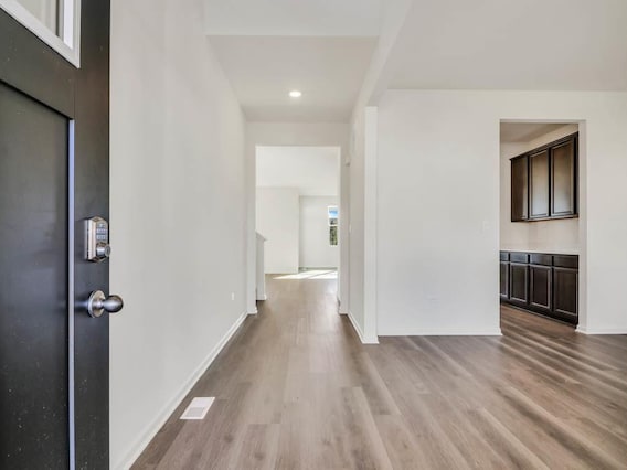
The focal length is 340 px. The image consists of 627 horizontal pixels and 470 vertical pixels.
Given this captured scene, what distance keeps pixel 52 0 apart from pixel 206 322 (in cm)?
220

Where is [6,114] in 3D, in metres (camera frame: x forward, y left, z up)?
(0.60, 0.54, 0.21)

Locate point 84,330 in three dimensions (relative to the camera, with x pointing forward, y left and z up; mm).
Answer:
(813, 544, -227)

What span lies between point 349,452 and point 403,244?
7.30ft

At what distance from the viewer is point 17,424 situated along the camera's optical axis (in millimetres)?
652

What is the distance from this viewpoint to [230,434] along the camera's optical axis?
1697 millimetres

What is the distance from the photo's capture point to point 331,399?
2.05 metres

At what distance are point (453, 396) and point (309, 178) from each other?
680 cm

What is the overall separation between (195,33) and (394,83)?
1886 mm

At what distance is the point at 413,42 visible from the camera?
7.07 ft

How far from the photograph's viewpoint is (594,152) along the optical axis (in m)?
3.51

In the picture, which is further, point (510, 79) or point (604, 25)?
point (510, 79)

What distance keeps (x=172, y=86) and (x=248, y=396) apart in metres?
1.88

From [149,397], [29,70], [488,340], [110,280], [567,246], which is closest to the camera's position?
[29,70]

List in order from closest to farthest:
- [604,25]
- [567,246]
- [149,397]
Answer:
[149,397] < [604,25] < [567,246]

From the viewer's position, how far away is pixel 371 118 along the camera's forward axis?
3.23 metres

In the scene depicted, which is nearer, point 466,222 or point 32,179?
point 32,179

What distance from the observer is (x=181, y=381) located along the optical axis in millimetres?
2061

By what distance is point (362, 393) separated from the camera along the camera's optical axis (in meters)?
2.14

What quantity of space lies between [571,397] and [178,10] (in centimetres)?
333

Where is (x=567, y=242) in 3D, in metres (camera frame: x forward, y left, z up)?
(4.30, -3.24, -0.09)

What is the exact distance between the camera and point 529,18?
235cm

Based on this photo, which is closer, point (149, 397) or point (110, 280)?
point (110, 280)
